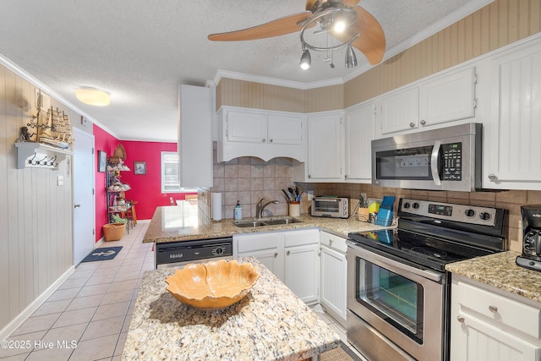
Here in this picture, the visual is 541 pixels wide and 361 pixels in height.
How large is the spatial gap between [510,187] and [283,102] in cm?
200

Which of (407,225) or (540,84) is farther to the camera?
(407,225)

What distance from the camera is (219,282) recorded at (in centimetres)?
107

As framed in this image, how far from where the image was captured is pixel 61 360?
6.24ft

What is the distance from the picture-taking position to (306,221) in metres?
2.64

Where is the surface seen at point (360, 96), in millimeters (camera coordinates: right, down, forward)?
(874, -812, 2467)

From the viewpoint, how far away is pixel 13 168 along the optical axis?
7.50ft

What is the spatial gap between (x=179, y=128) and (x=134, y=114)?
2023 mm

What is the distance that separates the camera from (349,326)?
2.06 meters

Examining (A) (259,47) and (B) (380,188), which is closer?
(A) (259,47)

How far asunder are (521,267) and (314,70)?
6.94 ft

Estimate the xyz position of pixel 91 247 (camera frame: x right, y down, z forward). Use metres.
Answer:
(-3.15, 1.18, 4.48)

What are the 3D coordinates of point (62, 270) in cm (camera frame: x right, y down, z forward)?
(-268, 116, 327)

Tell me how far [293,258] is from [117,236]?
4.40 meters

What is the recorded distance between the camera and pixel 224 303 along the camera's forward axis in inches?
34.1

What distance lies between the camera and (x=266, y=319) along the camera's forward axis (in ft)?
2.79

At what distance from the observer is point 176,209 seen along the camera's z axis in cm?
380

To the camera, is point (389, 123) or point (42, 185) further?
point (42, 185)

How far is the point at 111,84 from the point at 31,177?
1.26 meters

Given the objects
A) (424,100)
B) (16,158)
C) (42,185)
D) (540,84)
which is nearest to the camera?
(540,84)

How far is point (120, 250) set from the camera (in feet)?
15.1

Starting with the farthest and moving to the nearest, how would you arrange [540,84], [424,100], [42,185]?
[42,185] > [424,100] > [540,84]

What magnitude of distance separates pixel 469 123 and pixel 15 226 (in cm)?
370
